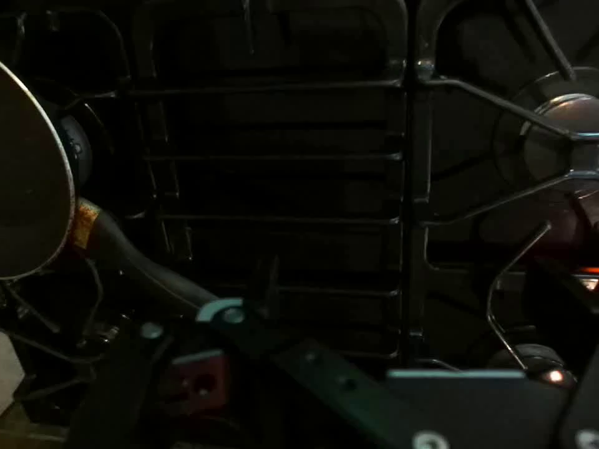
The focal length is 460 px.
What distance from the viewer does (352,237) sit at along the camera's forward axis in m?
0.406

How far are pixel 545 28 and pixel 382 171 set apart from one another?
151 mm

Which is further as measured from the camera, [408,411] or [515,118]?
[515,118]

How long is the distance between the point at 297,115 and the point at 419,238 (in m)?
0.142

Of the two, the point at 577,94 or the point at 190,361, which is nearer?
the point at 190,361

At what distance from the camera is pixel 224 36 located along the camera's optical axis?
1.167ft

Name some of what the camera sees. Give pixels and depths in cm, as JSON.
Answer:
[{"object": "burner", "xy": [583, 113], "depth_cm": 30.9}]

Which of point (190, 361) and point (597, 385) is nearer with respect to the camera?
point (597, 385)

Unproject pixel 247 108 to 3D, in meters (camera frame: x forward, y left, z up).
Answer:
(0.385, 0.043, 0.097)

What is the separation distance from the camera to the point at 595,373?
87mm

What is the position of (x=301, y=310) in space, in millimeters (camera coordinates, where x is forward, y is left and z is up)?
(451, -2, -85)

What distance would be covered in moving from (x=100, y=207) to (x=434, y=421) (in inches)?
14.23

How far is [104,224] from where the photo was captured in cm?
35.5

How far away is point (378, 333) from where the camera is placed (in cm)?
43.8

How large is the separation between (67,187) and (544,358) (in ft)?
1.374

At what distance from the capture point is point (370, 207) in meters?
0.398

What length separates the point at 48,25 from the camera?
0.369 meters

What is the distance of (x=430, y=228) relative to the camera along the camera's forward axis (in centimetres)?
38.5
